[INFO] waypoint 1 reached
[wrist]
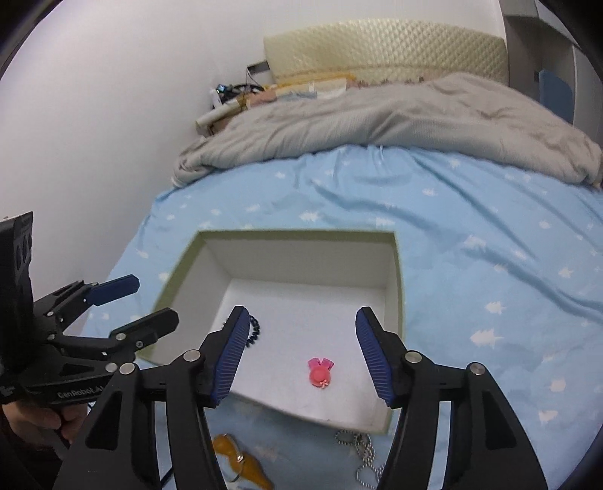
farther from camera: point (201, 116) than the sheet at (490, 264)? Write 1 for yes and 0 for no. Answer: 1
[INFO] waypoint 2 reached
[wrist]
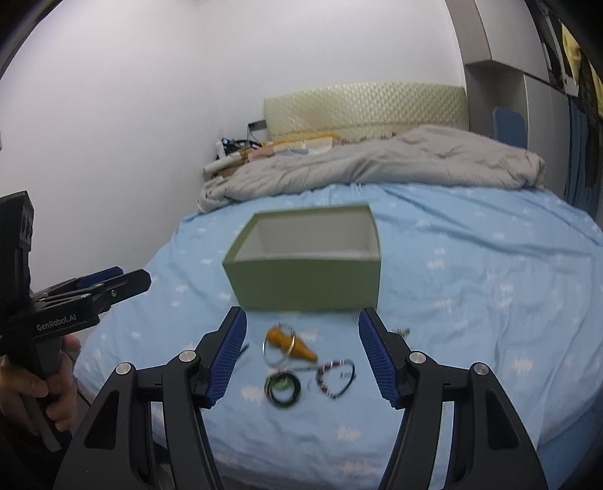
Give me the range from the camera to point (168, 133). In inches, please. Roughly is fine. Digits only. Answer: 48
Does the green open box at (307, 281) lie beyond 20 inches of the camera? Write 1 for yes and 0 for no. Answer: 0
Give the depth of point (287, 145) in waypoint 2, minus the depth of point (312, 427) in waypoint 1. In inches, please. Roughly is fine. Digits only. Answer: 53
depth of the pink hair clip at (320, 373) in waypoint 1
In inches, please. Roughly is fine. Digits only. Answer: 9
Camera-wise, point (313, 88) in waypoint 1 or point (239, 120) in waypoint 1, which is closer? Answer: point (239, 120) in waypoint 1
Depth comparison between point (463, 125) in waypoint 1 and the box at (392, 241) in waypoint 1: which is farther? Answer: point (463, 125) in waypoint 1
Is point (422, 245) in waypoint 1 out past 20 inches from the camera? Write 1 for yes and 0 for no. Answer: 0
